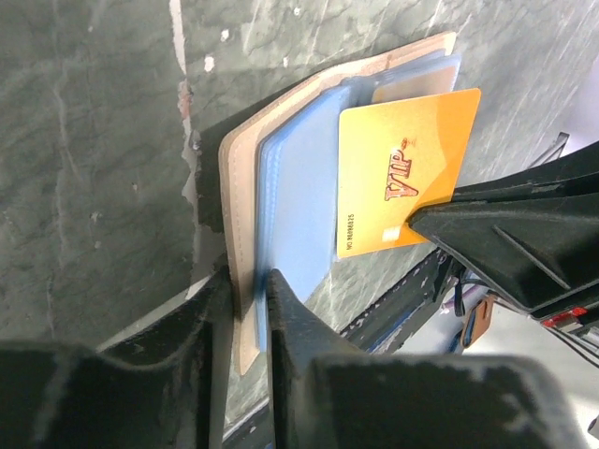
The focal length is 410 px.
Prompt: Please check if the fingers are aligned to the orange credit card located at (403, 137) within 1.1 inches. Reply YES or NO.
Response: NO

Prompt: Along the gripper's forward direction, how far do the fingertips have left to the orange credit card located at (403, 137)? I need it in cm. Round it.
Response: 5 centimeters from the fingertips.

